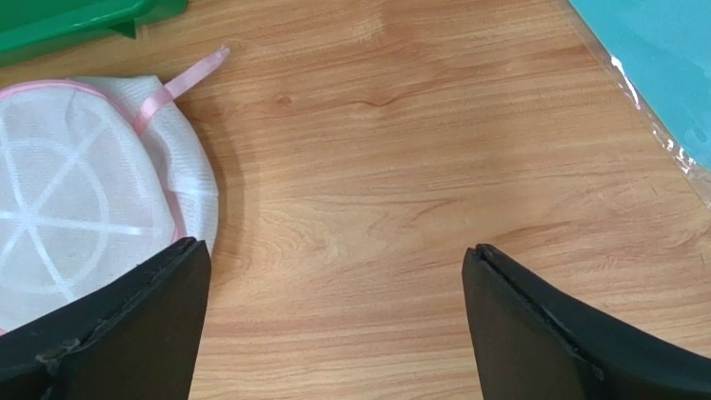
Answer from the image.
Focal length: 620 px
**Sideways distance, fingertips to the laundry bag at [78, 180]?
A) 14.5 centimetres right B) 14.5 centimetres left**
B

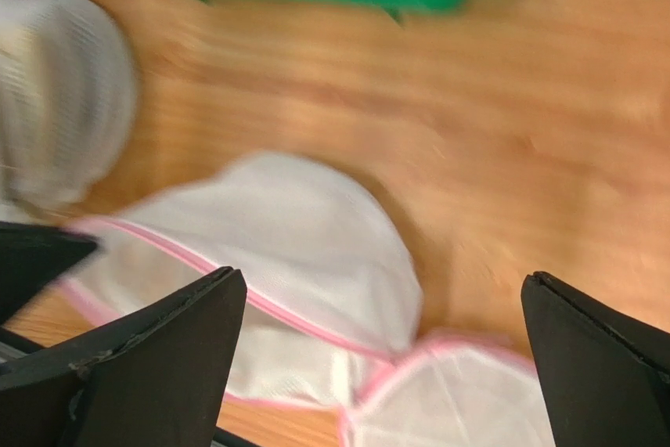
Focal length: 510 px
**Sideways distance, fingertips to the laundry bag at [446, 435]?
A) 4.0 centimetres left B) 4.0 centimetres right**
B

